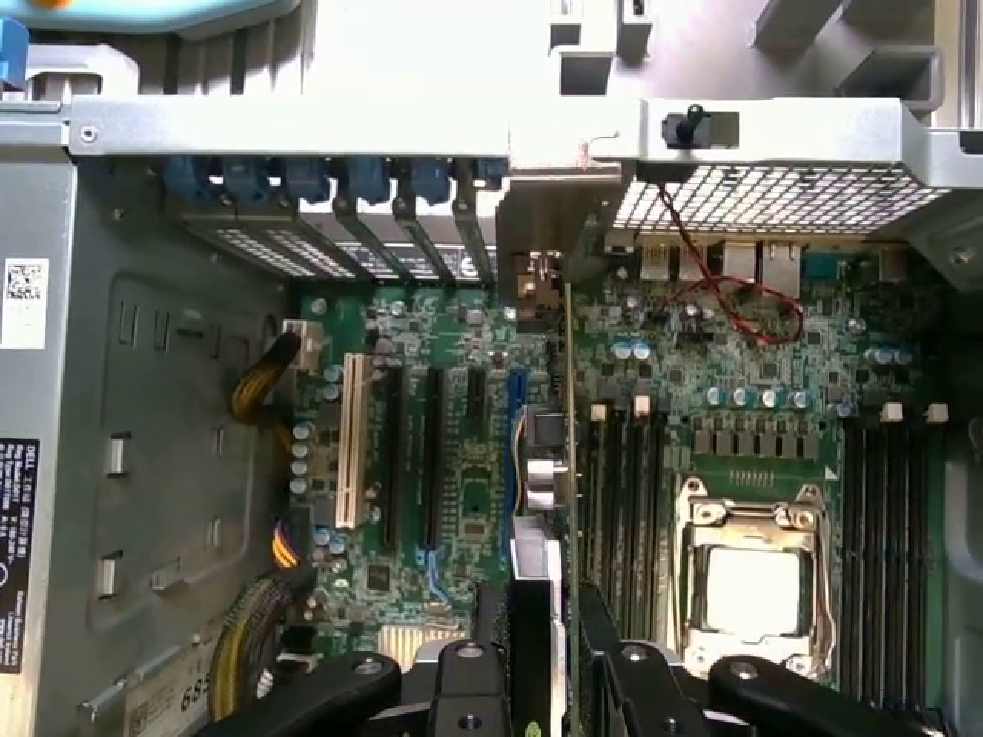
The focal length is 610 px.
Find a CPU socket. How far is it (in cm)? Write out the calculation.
Position in the image: (753, 594)
Opposite edges: (675, 574), (829, 583)
Span in the image = √((829 − 675)² + (583 − 574)²) = 154 px
Real span ≈ 7.3 cm
Depth = focal length × real span ÷ span in the image = 610 × 7.3 ÷ 154 = 28.9 cm
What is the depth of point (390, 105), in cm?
16.1
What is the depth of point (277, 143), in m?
0.16
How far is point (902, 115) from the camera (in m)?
0.15
